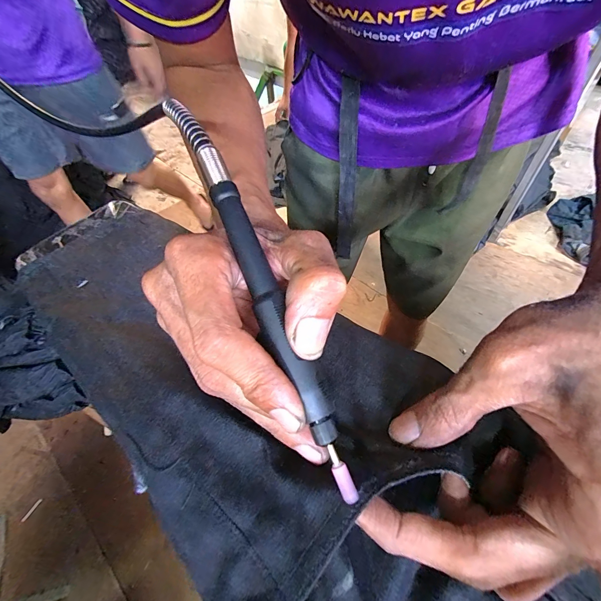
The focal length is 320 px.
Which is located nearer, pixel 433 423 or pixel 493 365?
pixel 493 365

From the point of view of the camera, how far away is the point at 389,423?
173 mm

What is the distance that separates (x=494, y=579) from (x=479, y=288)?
1.51 metres

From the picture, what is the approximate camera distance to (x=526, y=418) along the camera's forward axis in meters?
0.13

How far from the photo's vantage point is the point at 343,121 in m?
0.39

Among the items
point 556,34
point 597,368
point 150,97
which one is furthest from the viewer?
point 150,97

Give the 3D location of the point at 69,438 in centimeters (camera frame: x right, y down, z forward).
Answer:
(-79.0, 47.2, 109.6)

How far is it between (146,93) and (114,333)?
1.10m

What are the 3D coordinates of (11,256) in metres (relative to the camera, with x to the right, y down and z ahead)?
(-1.316, -0.199, 1.457)

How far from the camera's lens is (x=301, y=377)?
0.442 feet

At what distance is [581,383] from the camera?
0.11 metres

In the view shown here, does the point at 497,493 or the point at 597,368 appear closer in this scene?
the point at 597,368

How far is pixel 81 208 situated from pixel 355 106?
4.287ft

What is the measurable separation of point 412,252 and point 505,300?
1049 mm

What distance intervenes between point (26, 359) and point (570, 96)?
0.88 m

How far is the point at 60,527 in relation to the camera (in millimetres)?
950

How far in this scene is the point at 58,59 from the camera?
0.84 meters

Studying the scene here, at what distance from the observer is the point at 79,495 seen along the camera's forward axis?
1.01 meters

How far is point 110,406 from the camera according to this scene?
189mm

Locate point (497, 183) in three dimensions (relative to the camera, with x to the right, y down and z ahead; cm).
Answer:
(28.9, -17.1, 46.9)

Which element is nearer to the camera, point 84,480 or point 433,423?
point 433,423

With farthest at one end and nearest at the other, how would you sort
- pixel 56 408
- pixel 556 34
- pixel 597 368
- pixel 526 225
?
pixel 526 225
pixel 56 408
pixel 556 34
pixel 597 368

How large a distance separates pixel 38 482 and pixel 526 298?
6.346 ft
